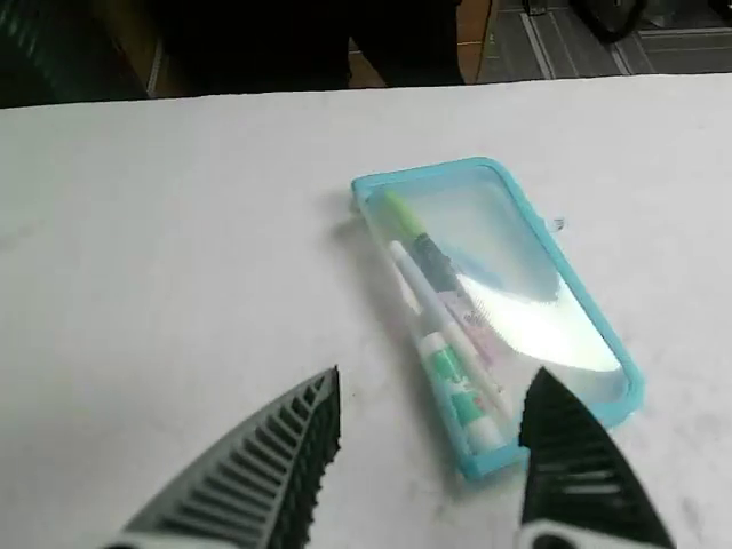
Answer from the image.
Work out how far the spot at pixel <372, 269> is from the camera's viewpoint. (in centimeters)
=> 37.5
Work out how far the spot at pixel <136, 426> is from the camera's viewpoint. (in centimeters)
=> 32.1
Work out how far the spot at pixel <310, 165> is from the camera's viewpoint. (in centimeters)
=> 42.3
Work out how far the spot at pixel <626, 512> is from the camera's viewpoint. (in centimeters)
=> 8.5
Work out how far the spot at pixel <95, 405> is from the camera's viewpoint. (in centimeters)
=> 32.8
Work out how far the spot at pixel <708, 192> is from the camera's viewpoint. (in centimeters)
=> 40.6
